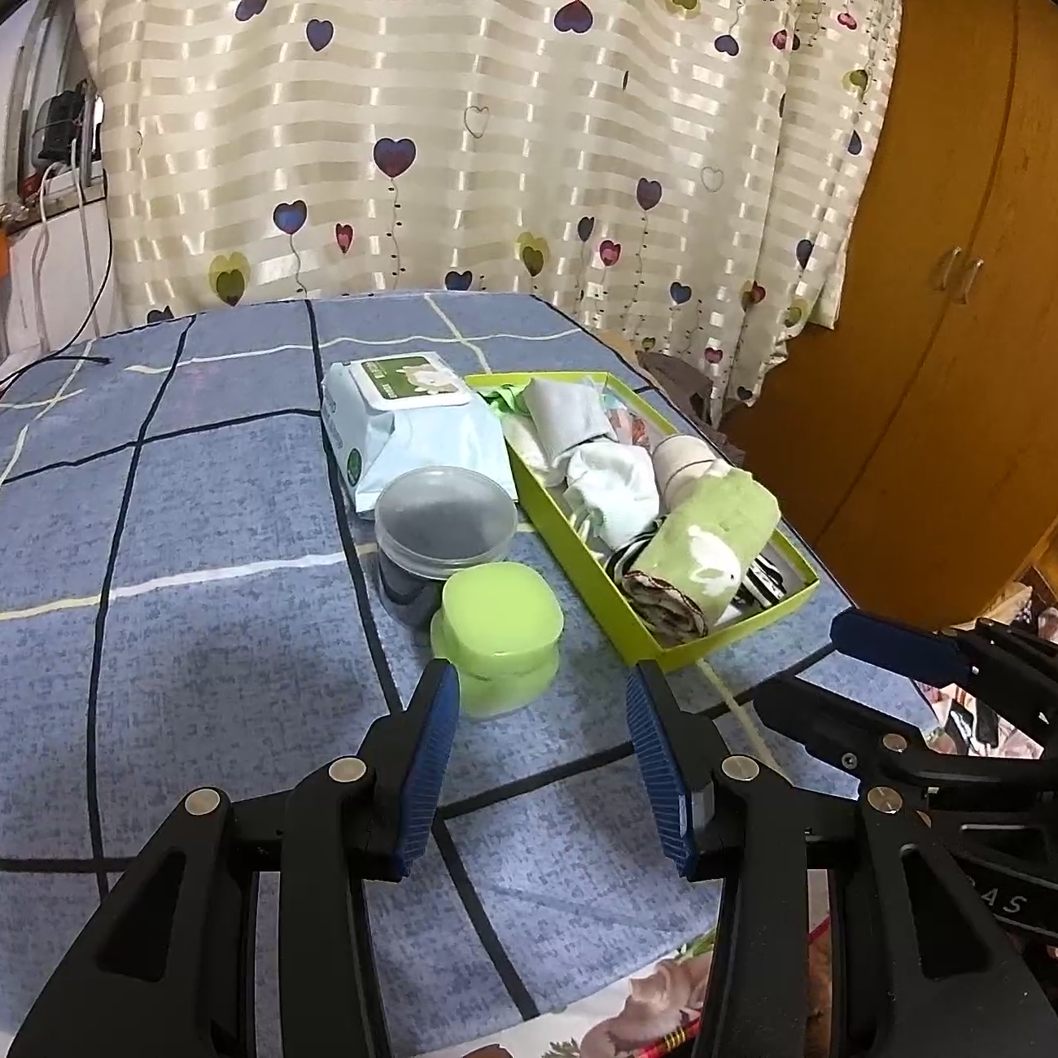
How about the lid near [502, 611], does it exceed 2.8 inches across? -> Nope
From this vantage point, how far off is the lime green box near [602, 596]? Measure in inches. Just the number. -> 10.7
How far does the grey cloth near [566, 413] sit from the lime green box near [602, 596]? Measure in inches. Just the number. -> 5.2
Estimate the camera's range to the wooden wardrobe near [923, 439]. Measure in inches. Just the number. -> 29.7
